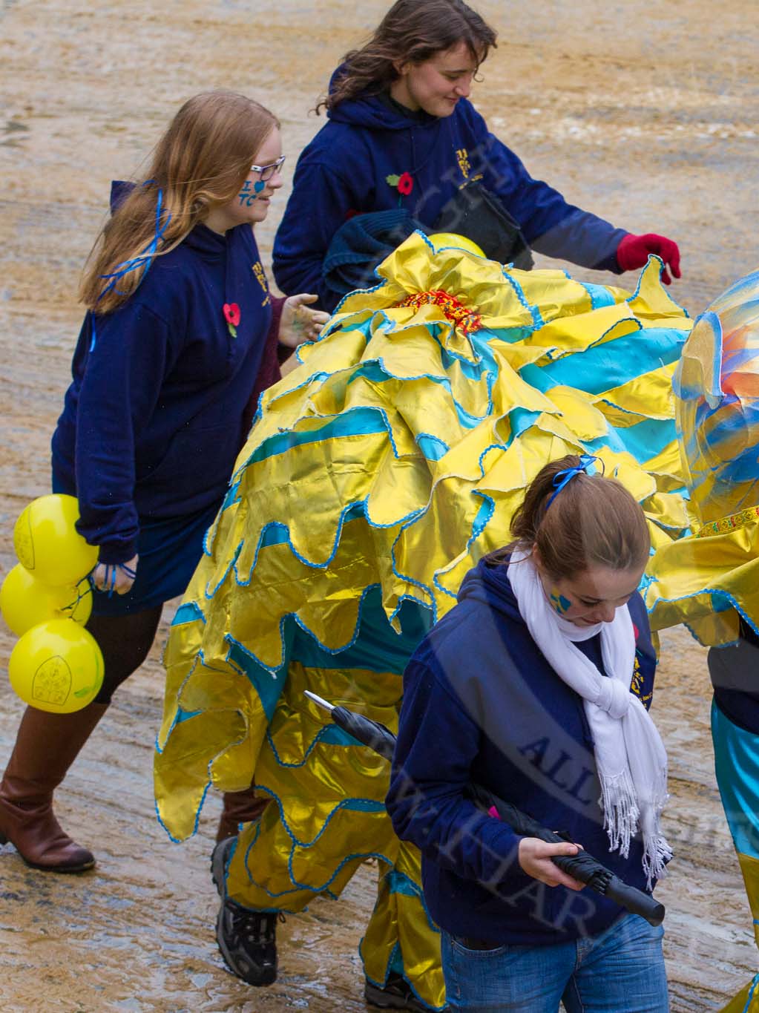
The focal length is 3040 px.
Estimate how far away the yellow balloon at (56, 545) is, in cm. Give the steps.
Endpoints: (56, 493), (56, 585)
Actual size ≈ 21.4 cm
Size in the image = 585 − 493 = 92 px
Depth = focal length × actual size ÷ size in the image = 3040 × 21.4 ÷ 92 = 707.1 cm
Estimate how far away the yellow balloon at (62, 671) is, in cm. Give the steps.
Endpoints: (8, 666), (104, 665)
Actual size ≈ 22.5 cm
Size in the image = √((104 − 8)² + (666 − 665)²) = 96 px
Depth = focal length × actual size ÷ size in the image = 3040 × 22.5 ÷ 96 = 712.5 cm
